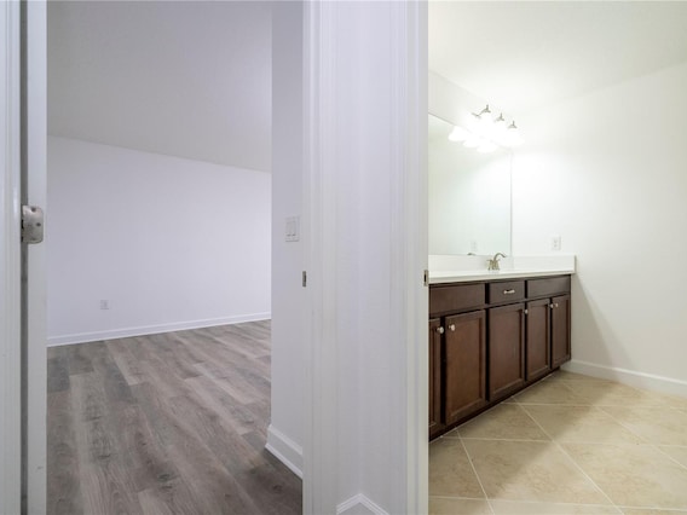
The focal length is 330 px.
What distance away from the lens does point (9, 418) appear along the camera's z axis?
24.2 inches

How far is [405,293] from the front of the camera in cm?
97

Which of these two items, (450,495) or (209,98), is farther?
(209,98)

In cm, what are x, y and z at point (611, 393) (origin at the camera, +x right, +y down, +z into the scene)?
(188, 95, 223)

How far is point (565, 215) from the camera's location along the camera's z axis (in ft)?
8.81

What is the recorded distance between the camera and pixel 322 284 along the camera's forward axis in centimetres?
106

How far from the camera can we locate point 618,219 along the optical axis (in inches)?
95.6

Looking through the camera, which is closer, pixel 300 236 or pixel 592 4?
pixel 300 236

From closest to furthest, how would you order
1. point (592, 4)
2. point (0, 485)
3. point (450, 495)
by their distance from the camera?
point (0, 485) < point (450, 495) < point (592, 4)

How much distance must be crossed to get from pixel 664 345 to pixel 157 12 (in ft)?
12.8

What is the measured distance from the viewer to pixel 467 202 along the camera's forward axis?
8.74 feet

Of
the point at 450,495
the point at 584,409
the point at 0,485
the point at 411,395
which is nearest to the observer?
the point at 0,485

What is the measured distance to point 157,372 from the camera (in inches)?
109

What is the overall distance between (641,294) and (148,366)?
13.2 feet

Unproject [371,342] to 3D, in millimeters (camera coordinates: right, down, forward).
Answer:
(96, 281, 1075)

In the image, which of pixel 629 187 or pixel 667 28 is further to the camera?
pixel 629 187

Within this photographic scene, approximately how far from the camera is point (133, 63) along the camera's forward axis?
2.35 m

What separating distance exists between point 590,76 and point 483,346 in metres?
2.17

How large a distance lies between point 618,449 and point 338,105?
6.75ft

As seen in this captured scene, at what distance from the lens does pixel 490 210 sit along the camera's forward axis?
9.42 ft

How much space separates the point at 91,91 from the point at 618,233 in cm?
434

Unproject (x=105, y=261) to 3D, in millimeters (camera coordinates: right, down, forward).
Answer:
(-2866, 50, 4012)

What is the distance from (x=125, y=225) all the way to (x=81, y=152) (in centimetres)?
91
